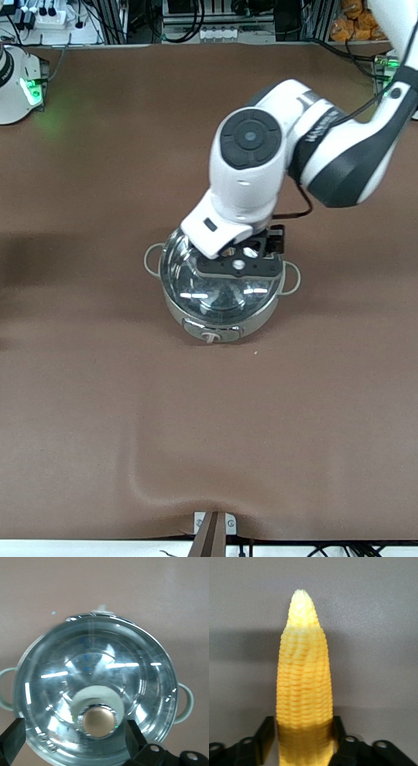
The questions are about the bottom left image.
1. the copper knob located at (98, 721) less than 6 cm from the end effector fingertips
yes
